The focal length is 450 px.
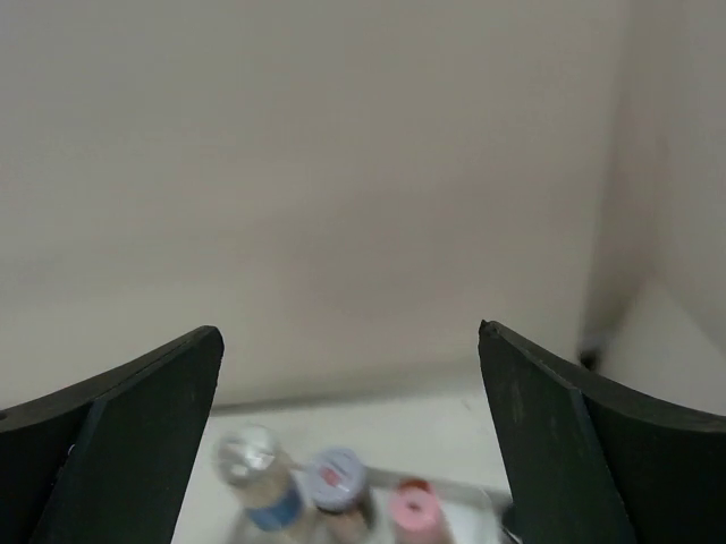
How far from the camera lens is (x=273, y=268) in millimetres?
527

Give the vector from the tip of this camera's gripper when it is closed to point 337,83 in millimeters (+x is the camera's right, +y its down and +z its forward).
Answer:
(-20, -193, 254)

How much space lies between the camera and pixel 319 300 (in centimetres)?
55.9

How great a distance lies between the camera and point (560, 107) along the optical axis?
42.2 centimetres

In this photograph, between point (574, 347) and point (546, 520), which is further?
point (574, 347)

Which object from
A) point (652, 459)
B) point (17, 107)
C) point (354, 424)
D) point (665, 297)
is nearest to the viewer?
point (652, 459)

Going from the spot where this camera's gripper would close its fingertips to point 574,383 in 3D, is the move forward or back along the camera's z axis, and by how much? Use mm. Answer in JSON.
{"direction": "back", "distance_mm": 59}

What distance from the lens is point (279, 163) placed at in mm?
449

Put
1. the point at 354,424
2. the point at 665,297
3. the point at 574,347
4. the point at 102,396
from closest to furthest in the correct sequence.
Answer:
the point at 102,396 < the point at 665,297 < the point at 354,424 < the point at 574,347

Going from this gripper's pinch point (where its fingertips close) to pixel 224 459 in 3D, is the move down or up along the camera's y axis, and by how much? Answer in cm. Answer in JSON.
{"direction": "down", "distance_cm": 14.6}

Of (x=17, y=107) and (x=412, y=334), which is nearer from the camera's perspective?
(x=17, y=107)

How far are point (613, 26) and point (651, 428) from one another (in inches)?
16.98

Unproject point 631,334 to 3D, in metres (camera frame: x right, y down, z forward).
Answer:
(0.312, 0.070, 0.522)

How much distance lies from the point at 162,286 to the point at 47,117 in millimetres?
210

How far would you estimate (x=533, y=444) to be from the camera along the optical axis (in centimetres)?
10.2

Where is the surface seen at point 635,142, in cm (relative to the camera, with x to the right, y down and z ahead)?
(27.1, -13.3, 44.4)

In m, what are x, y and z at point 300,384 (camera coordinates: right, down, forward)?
(-0.095, 0.159, 0.652)

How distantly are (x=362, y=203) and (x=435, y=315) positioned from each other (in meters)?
0.187

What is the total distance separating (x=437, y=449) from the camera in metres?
0.530

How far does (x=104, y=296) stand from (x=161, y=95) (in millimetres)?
271

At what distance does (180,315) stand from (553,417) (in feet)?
1.801

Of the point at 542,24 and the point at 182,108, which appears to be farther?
the point at 182,108

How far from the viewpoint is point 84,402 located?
83mm

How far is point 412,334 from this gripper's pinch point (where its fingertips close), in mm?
458

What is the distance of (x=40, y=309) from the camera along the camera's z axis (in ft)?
1.823

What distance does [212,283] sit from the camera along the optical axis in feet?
1.766

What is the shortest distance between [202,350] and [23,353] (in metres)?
0.632
